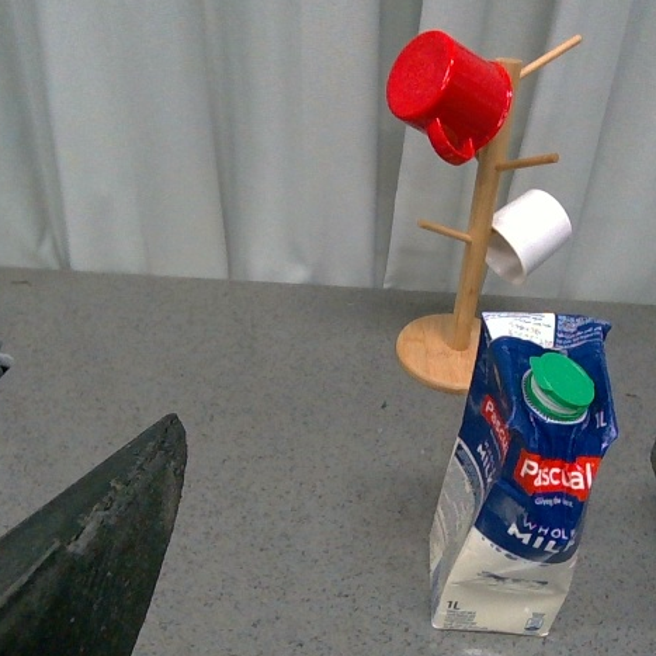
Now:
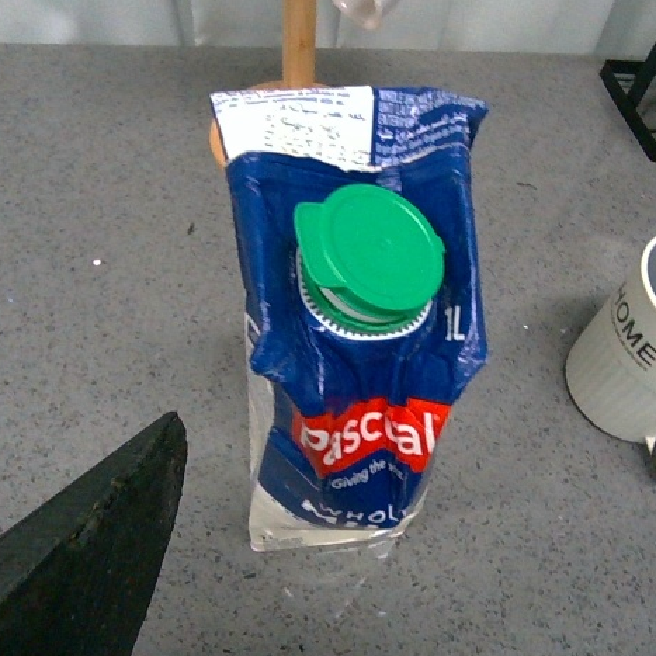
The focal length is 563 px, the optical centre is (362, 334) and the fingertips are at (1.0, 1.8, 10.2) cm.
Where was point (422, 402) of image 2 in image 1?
[584, 457]
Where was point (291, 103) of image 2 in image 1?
[518, 321]
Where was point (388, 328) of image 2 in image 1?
[568, 417]
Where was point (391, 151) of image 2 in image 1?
[563, 342]
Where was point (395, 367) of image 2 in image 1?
[569, 441]
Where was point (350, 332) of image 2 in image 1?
[549, 417]
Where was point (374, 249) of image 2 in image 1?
[563, 378]
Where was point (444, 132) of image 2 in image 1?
[590, 334]
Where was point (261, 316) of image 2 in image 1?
[512, 402]
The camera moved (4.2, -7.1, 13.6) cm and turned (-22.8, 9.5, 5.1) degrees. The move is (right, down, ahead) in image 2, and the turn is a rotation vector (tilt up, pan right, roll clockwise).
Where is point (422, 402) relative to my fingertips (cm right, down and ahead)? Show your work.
Match in image 1: (584, 457)
Lens distortion: small
With the camera's turn undone = (584, 457) rotated by (22.8, -9.5, -5.1) degrees = (481, 214)
Disparity in y = 214 - 402 = -188 px
Pixels from centre = 214 - 334 = -120 px
Depth = (focal length * move down - pixels from centre * move ahead) / disparity = (563 * (-7.1) - (-120) * 13.6) / (-188) = (-3997.3 - (-1632)) / (-188) = -2365.3 / (-188) = 12.6 cm
Right of the camera = (x - centre x) * depth / focal length = (422 - 362) * 12.6 / 563 = 1.3 cm
Down from the camera = (y - centre y) * depth / focal length = (402 - 334) * 12.6 / 563 = 1.5 cm
Offset = (right, down, depth) - fingertips = (1.3, 1.5, 12.6) - (1.0, 1.8, 10.2) = (0.3, -0.3, 2.4) cm
Is that point where the fingertips would close? no
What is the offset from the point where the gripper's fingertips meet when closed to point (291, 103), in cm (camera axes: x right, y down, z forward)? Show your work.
Match in image 1: (518, 321)
Lens distortion: small
With the camera's turn undone = (518, 321) rotated by (22.8, -9.5, -5.1) degrees = (418, 75)
Disparity in x = 418 - 291 = 127 px
Pixels from centre = 418 - 362 = 56 px
Depth = (focal length * move right - pixels from centre * move ahead) / disparity = (563 * 4.2 - 56 * 13.6) / 127 = (2364.6 - 761.6) / 127 = 1603 / 127 = 12.6 cm
Right of the camera = (x - centre x) * depth / focal length = (291 - 362) * 12.6 / 563 = -1.6 cm
Down from the camera = (y - centre y) * depth / focal length = (103 - 334) * 12.6 / 563 = -5.2 cm
Offset = (right, down, depth) - fingertips = (-1.6, -5.2, 12.6) - (1.0, 1.8, 10.2) = (-2.6, -7.0, 2.4) cm
Is that point where the fingertips would close? no
